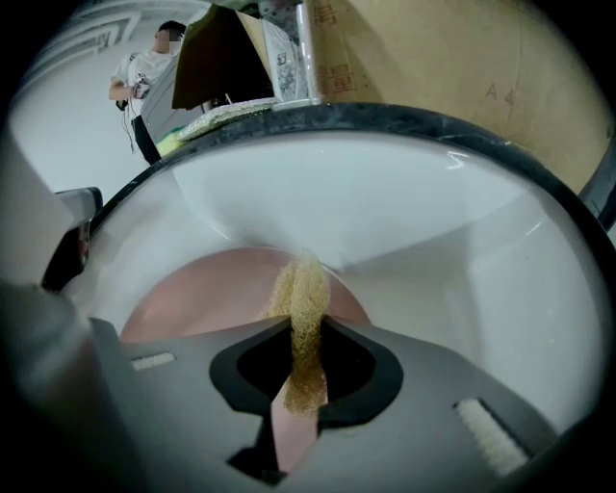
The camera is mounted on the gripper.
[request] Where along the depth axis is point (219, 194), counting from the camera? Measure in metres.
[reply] Point (219, 194) lies at roughly 0.153 metres from the camera.
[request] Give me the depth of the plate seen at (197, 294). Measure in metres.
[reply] Looking through the camera, the plate seen at (197, 294) is about 0.145 metres away.
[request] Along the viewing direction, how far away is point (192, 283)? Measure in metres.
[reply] Point (192, 283) appears at a camera distance of 0.146 metres.
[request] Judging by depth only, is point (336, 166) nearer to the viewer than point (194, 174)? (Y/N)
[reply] Y
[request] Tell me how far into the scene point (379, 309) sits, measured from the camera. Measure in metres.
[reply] Point (379, 309) is at a depth of 0.133 metres.
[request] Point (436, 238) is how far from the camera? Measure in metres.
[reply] In camera coordinates, point (436, 238) has a depth of 0.086 metres.
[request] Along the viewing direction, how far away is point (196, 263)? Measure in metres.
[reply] From the lens, point (196, 263) is about 0.152 metres away.
